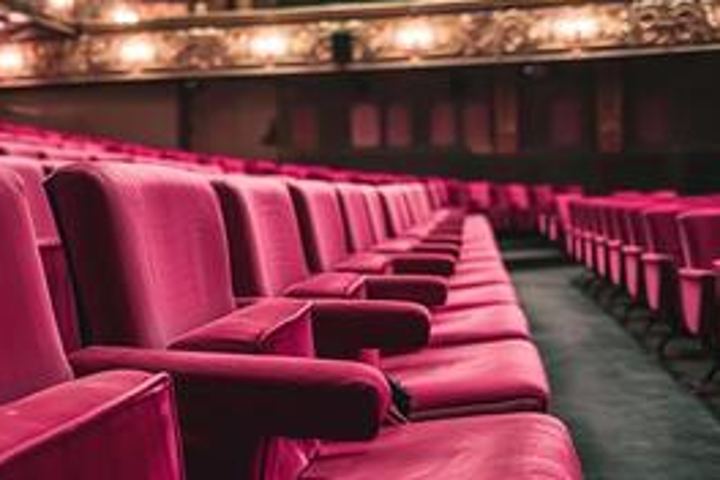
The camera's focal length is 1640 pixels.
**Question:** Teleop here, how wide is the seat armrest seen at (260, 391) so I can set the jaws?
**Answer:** Approx. 0.11 m

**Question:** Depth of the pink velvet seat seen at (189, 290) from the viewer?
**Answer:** Approx. 2.85 m

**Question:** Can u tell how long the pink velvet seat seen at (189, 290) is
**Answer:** Approx. 0.88 m

